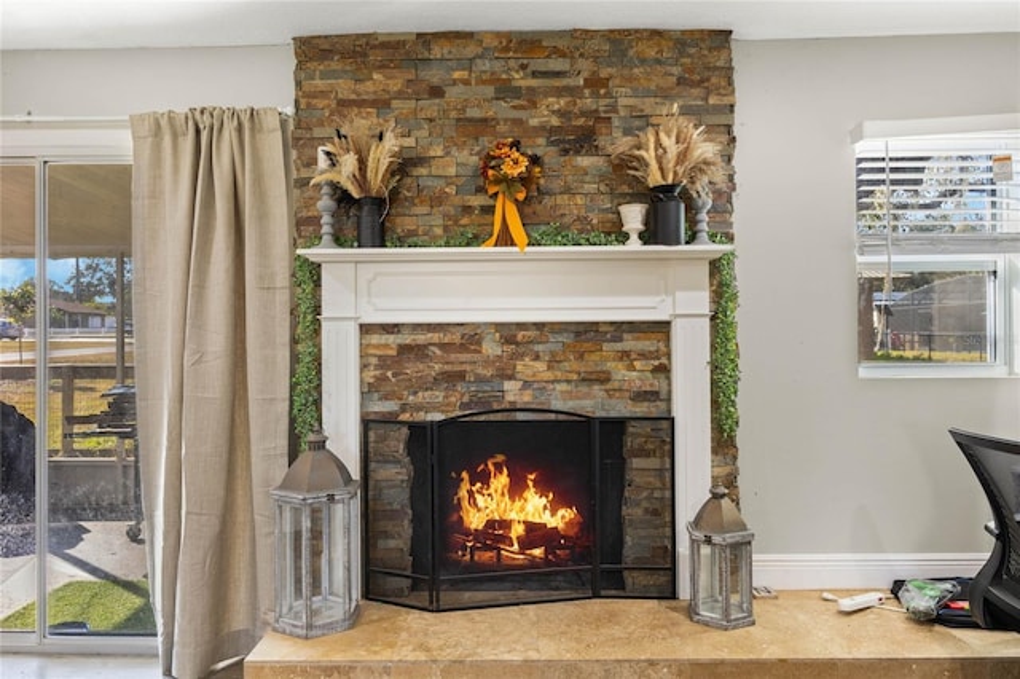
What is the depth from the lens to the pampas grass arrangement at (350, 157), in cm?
232.4
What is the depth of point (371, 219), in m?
2.367
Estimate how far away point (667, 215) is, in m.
2.340
